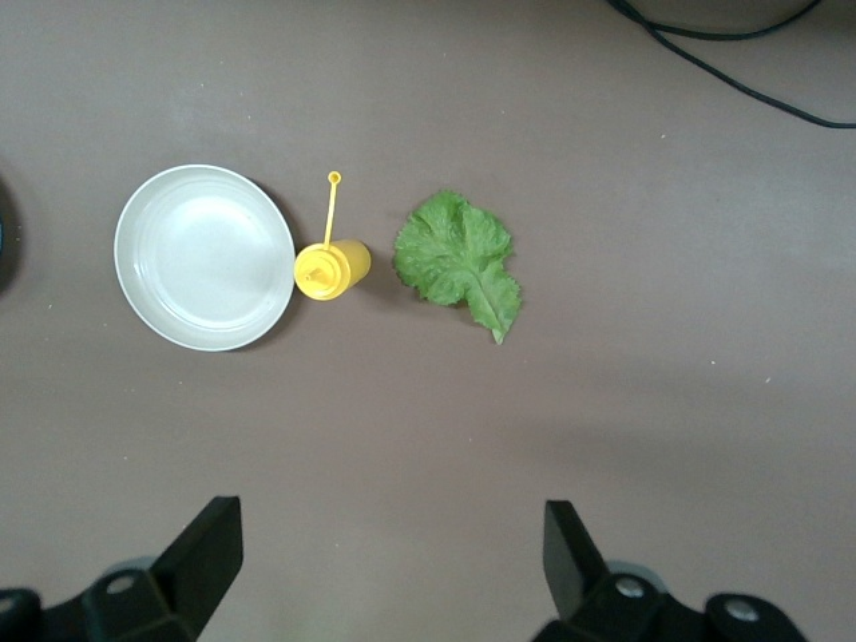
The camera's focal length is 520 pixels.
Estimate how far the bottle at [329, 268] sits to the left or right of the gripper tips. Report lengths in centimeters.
6.8 cm to the left
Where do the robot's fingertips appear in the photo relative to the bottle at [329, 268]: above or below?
below
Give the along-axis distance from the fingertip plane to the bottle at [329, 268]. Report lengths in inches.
about 10.4 in
